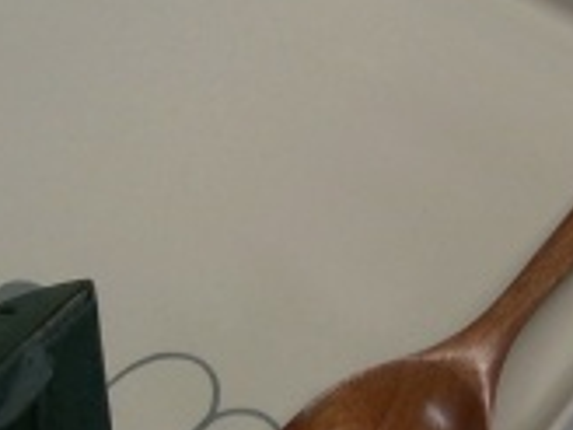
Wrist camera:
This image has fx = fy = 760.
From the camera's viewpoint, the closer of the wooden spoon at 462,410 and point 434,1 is the wooden spoon at 462,410.
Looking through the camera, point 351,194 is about 20.5 centimeters away.
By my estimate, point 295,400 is 17.4 centimeters from the camera.
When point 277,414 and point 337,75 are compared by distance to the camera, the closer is point 277,414.
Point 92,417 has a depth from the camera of 9.0 centimeters.
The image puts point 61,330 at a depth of 8.4 centimeters.
